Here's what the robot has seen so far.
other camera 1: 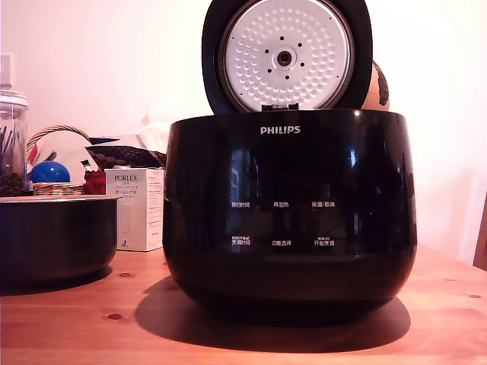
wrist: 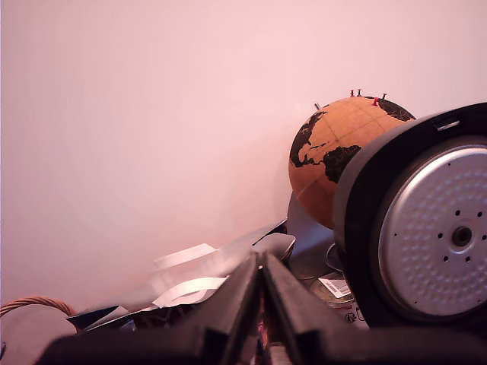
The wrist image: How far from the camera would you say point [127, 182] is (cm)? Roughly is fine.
36
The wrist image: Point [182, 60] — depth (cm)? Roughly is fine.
36
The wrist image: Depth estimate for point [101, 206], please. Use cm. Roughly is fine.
36
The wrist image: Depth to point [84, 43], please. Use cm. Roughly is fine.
35
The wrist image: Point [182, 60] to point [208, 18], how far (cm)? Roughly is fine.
5
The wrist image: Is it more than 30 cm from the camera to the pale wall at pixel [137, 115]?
yep
